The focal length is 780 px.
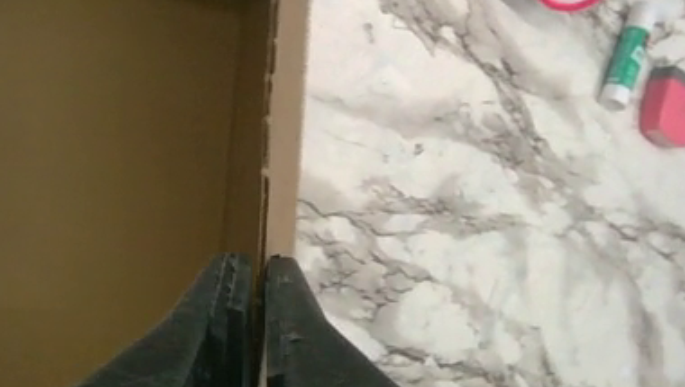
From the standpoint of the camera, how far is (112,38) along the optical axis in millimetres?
395

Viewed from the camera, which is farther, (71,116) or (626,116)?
(626,116)

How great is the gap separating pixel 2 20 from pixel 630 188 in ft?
1.463

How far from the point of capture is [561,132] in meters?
0.557

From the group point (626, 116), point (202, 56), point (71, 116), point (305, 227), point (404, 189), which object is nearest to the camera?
point (71, 116)

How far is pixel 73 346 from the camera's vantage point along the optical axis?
38.6 cm

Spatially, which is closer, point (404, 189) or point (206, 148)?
point (206, 148)

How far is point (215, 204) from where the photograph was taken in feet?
1.388

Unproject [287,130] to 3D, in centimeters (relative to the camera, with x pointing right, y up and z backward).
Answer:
(-1.0, 1.1, -14.0)

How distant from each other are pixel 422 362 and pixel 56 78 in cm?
27.9

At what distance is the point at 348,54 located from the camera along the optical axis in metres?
0.469

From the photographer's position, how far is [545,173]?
1.803ft

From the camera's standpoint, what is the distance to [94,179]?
39.1cm

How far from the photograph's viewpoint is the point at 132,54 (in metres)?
0.400

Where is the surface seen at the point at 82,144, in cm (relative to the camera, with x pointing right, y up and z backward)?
(-13.2, 2.5, -38.7)

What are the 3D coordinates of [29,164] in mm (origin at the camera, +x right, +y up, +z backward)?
(-154, 14, -374)

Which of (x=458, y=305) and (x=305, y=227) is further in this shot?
(x=458, y=305)

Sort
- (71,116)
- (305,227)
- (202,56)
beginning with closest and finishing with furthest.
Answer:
(71,116) < (202,56) < (305,227)

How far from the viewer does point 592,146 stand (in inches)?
22.52

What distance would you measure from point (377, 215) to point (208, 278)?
1.167 ft

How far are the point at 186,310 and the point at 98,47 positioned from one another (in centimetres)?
31.4

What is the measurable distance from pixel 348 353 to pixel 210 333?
0.019 m
